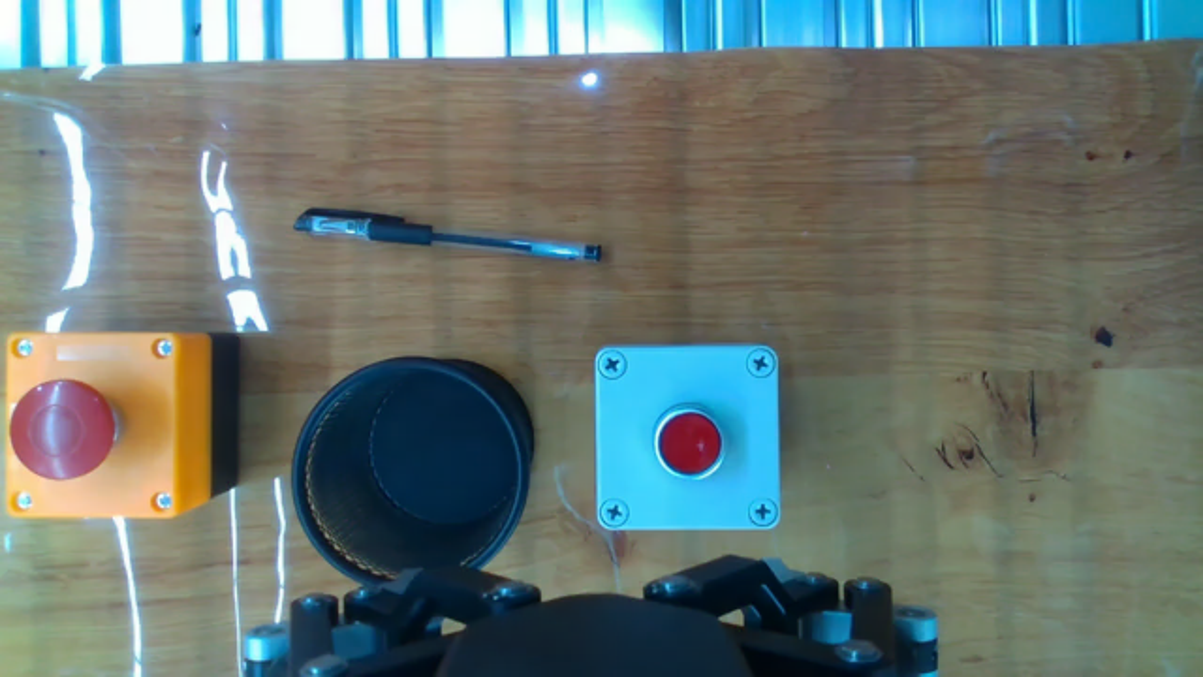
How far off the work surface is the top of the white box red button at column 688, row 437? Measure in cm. 9.6 cm
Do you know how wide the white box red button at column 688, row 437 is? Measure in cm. 7.3 cm
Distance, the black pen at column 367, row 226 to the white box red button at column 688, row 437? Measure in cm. 19.0 cm
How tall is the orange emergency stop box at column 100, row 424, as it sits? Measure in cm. 8.8 cm
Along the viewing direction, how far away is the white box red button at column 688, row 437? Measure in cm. 32.9 cm
